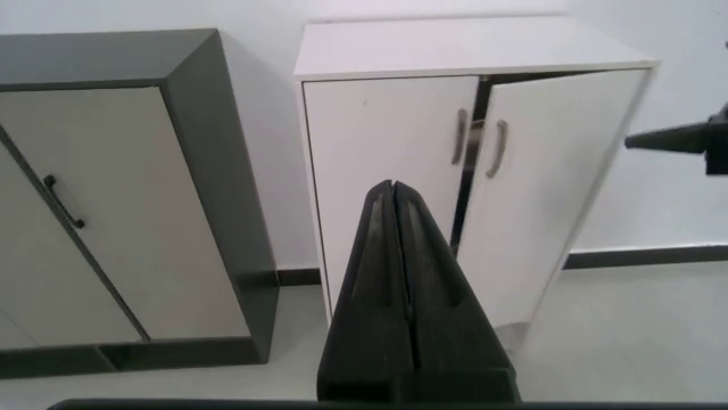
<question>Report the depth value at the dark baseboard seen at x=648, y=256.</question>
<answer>Around 1.132 m.</answer>
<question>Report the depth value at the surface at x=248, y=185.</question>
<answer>Around 0.829 m.</answer>
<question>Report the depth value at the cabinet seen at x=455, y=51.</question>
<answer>Around 0.540 m.</answer>
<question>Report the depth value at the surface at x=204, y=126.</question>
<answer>Around 0.598 m.</answer>
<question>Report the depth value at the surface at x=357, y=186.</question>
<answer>Around 0.591 m.</answer>
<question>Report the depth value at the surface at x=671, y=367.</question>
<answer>Around 0.923 m.</answer>
